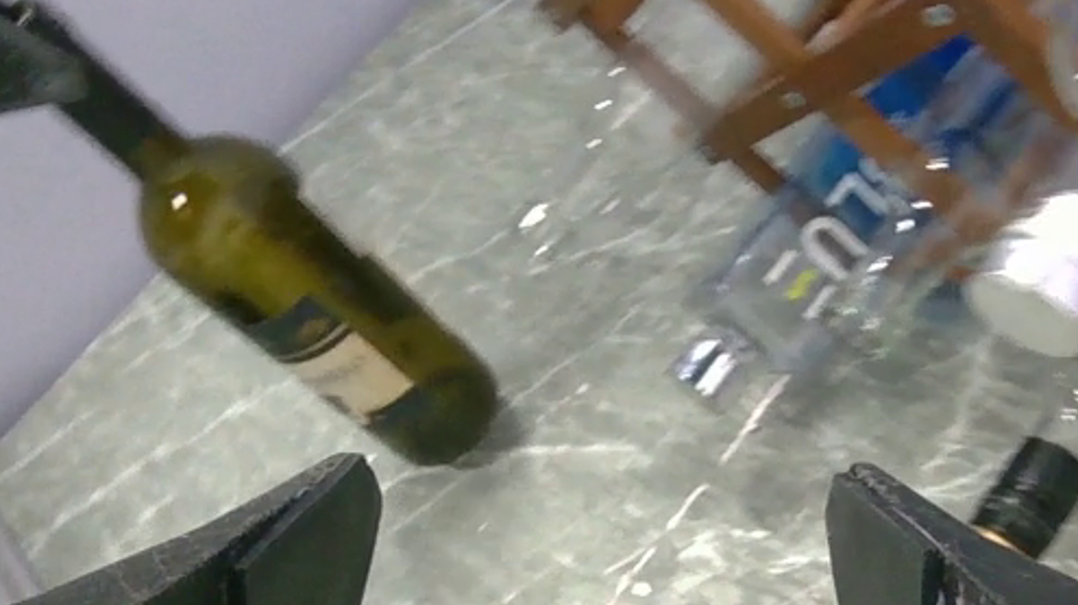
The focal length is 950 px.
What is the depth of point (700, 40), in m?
0.47
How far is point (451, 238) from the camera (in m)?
0.66
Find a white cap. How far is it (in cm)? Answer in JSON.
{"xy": [1048, 284], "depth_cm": 22.3}
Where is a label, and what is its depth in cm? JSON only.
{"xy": [336, 364], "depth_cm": 45.4}
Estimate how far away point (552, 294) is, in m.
0.60
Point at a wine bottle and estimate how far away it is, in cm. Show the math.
Location: (253, 255)
Opposite edges: (188, 289), (298, 179)
Size in pixels = sqrt((298 - 188)^2 + (289 - 179)^2) = 156 px
Actual size ≈ 6.8 cm
Depth = focal length * actual size / size in pixels = 950 * 6.8 / 156 = 41.4 cm
